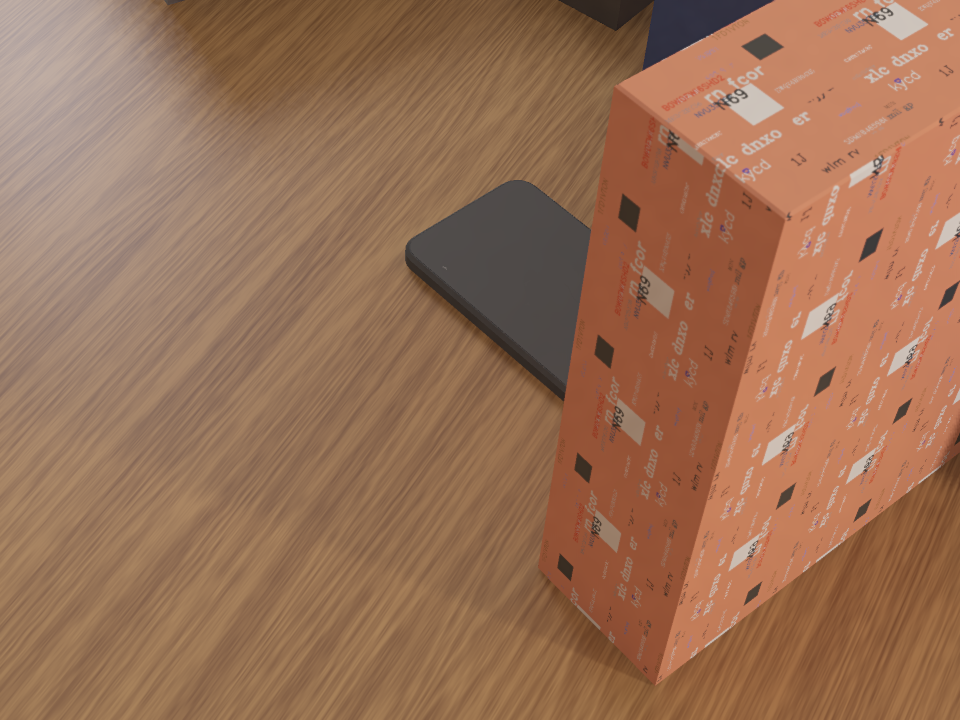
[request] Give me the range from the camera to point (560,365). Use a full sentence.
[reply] From the look of it, point (560,365) is 0.646 m from the camera.
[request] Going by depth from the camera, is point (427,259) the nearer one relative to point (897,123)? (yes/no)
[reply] No
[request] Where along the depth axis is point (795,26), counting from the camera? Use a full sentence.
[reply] From the look of it, point (795,26) is 0.447 m from the camera.
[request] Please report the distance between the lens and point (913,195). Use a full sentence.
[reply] From the viewpoint of this photo, point (913,195) is 0.445 m away.
